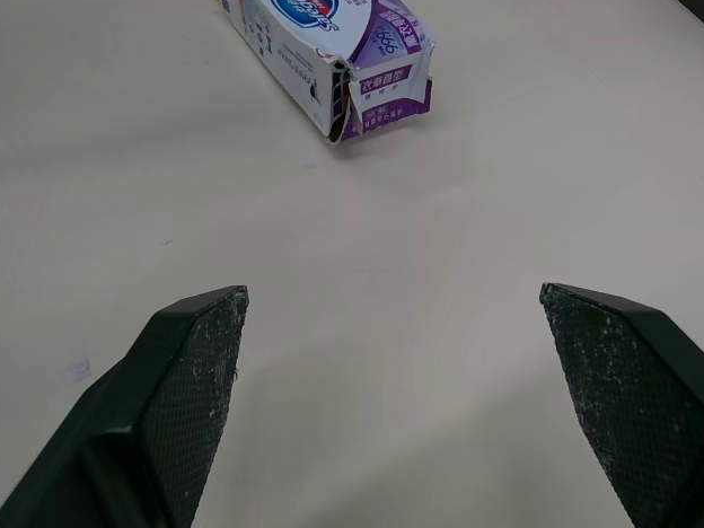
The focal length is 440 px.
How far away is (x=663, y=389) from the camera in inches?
2.47

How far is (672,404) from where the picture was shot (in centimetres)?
6.1

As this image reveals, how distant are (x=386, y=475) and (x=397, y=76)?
0.476 ft

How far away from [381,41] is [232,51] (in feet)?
0.266

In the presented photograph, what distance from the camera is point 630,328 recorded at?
70 mm

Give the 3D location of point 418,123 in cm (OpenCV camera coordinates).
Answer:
(3.1, -6.5, 20.5)

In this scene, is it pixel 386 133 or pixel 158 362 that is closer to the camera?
pixel 158 362

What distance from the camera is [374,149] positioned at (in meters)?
0.192

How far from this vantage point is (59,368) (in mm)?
122

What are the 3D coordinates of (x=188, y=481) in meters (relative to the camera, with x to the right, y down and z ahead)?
(-0.026, 0.034, 0.069)

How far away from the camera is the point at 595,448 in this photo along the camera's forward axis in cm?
8.3

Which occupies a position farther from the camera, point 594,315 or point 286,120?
point 286,120

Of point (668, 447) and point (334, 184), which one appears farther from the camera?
point (334, 184)

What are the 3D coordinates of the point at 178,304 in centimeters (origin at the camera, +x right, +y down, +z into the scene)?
(-3.3, 0.8, 8.4)

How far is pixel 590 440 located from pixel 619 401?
0.016m

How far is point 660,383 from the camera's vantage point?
0.063m

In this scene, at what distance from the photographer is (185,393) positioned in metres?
0.068

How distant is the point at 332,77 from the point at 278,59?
41mm

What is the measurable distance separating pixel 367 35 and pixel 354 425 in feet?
0.479

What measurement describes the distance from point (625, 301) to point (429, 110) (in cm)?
13.9

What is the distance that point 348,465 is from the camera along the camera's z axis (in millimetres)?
114
